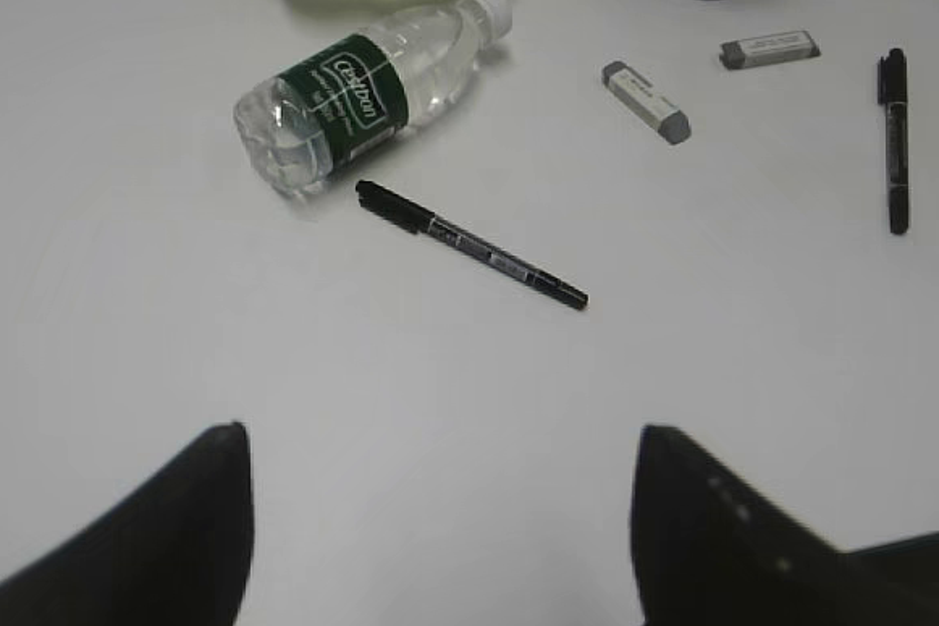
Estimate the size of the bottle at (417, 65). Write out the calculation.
Real size: about 17.5 cm
Opposite edges: (249, 155), (510, 16)
Size in the image = sqrt((510 - 249)^2 + (155 - 16)^2) = 296 px
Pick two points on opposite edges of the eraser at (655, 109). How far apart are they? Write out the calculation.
Real size: about 6.5 cm
Opposite edges: (607, 66), (687, 137)
Size in the image = sqrt((687 - 607)^2 + (137 - 66)^2) = 107 px
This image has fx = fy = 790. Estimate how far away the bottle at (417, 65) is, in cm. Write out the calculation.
Depth = focal length * real size / size in the image = 790 * 17.5 / 296 = 46.7 cm
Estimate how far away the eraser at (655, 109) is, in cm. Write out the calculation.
Depth = focal length * real size / size in the image = 790 * 6.5 / 107 = 48.0 cm
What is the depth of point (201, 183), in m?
0.45
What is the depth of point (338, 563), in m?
0.34
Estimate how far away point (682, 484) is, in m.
0.10
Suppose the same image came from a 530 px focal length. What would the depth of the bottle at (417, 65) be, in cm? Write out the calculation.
Depth = focal length * real size / size in the image = 530 * 17.5 / 296 = 31.3 cm
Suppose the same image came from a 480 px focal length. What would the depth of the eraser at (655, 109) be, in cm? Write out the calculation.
Depth = focal length * real size / size in the image = 480 * 6.5 / 107 = 29.2 cm
